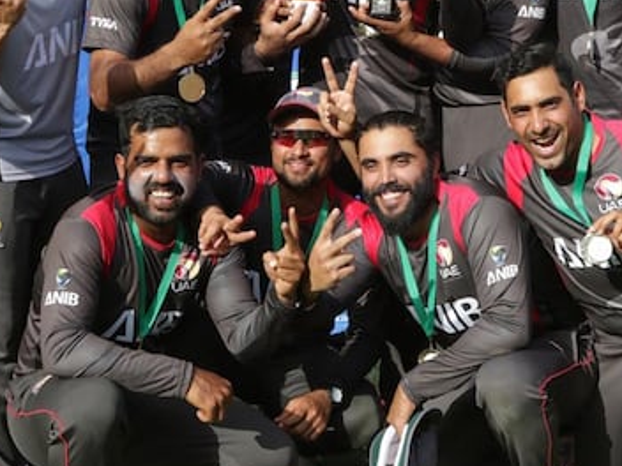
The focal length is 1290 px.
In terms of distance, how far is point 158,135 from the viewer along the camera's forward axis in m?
4.83

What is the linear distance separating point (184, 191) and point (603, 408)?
1.83m

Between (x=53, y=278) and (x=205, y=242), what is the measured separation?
56cm

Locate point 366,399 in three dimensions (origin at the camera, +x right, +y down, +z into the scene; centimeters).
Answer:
(23, 69, 541)

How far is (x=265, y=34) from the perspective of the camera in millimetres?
5278

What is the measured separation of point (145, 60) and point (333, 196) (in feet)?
3.13

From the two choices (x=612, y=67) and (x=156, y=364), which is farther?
(x=612, y=67)

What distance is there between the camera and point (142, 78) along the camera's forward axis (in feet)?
16.9

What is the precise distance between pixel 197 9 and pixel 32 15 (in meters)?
0.71

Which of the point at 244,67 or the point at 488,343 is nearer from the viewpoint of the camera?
the point at 488,343

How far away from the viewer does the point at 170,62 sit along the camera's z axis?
5123 millimetres

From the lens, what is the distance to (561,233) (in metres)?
5.06

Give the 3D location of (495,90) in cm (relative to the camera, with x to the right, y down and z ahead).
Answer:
(83, -64, 576)

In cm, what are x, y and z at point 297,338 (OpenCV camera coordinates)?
(-5, 44, 548)

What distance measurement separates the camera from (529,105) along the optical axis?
484 centimetres

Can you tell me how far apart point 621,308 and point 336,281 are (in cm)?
115

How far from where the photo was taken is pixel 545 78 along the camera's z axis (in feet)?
15.8

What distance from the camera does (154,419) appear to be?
15.9 ft

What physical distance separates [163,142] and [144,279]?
53 centimetres

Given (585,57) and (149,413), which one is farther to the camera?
(585,57)

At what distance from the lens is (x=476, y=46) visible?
5.63m
